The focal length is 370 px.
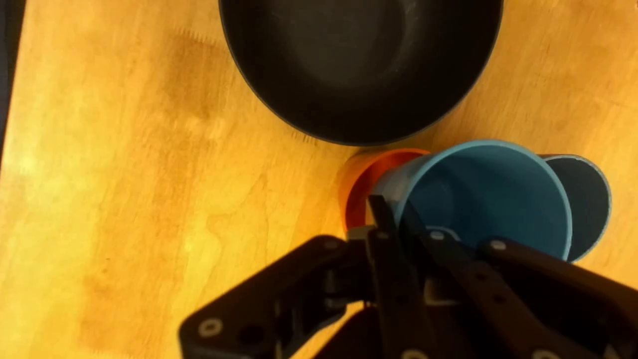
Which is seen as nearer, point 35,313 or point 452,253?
point 452,253

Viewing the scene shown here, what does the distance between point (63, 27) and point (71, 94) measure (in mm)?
46

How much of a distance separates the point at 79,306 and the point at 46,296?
0.026 m

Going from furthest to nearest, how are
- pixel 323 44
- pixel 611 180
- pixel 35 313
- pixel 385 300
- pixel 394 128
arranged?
pixel 611 180
pixel 35 313
pixel 323 44
pixel 394 128
pixel 385 300

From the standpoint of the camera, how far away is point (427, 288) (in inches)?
4.60

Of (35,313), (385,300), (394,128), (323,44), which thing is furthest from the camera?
(35,313)

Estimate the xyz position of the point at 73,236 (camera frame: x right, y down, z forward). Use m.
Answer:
(-0.194, 0.043, 0.286)

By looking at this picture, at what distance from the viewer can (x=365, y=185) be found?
0.239 meters

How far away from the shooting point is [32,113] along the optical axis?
0.874ft

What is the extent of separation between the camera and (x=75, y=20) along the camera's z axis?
258 mm

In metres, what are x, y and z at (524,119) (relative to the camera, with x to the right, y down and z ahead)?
(0.171, -0.052, 0.307)

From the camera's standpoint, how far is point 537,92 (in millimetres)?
304

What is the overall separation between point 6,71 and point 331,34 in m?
0.245

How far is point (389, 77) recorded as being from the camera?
0.282m

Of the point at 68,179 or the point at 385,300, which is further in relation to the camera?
the point at 68,179

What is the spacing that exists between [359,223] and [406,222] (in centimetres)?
9.6

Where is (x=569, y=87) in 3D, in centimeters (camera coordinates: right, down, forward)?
(20.8, -7.9, 30.6)

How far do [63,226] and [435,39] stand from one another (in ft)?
1.038

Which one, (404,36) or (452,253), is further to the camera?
(404,36)

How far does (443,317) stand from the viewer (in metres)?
0.091

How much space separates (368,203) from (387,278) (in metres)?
0.068

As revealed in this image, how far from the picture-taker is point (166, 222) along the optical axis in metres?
0.292

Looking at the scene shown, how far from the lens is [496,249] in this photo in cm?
11.8
